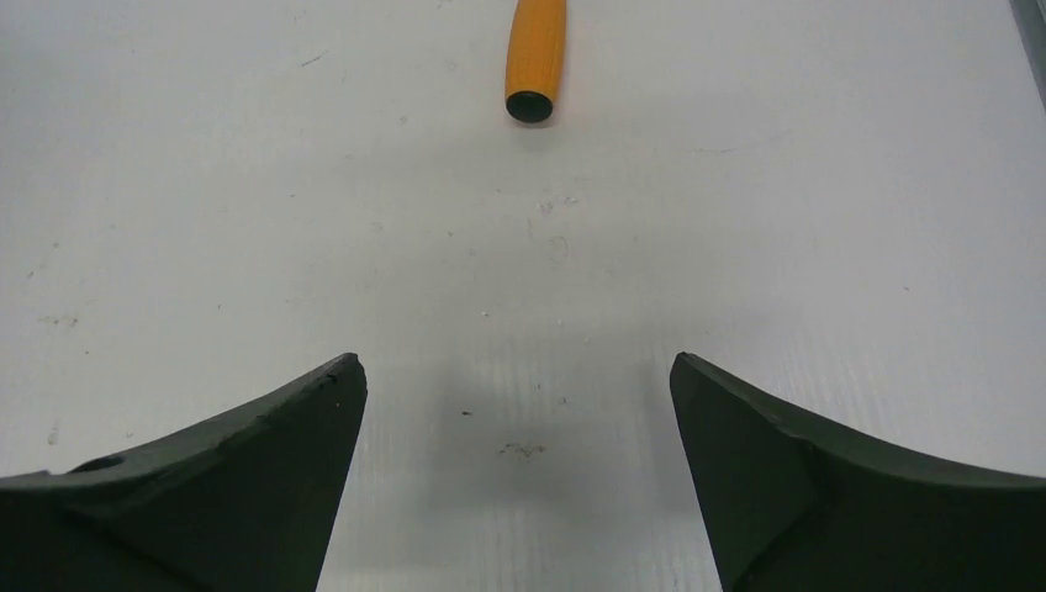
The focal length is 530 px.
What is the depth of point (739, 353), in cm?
18.8
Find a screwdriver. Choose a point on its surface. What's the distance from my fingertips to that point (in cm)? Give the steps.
Where the fingertips would meet: at (516, 358), depth ≈ 14.9 cm
Screwdriver: at (539, 98), depth ≈ 21.2 cm
Ahead = object depth − fingertip depth = 21.2 − 14.9 = 6.3 cm
Right of the fingertips ≈ 0.9 cm
Down from the fingertips ≈ -9.6 cm
Distance = √(ahead² + right² + down²) = √(6.3² + 0.9² + (-9.6)²) = 11.5 cm
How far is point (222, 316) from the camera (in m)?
0.221
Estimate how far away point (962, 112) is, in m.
0.196
